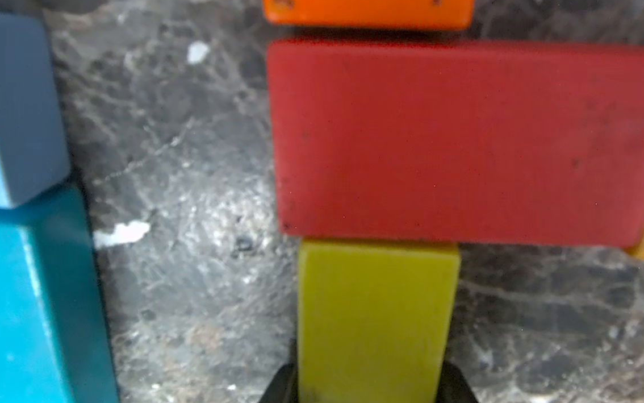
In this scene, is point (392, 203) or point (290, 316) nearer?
point (392, 203)

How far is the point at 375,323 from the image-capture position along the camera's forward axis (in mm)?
75

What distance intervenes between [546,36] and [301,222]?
52mm

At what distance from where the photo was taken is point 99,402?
106mm

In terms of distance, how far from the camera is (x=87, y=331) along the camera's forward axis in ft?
0.315

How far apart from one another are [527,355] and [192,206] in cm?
8.5

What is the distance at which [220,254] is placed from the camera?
90mm

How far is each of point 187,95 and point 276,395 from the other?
6.0 centimetres

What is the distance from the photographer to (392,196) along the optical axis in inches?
2.47

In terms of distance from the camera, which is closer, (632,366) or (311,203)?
(311,203)

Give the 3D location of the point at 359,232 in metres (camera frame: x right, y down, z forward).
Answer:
(0.007, 0.005, 0.066)

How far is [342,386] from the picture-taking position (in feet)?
0.272

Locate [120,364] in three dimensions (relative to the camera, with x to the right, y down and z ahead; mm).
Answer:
(-51, 38, 110)

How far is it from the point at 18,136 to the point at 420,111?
0.224 feet

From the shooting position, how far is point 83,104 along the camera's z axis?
7.8cm

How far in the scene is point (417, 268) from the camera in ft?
0.225

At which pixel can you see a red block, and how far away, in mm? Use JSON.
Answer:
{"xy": [473, 142], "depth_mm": 57}

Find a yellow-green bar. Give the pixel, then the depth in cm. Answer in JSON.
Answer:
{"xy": [375, 318], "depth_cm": 7.4}
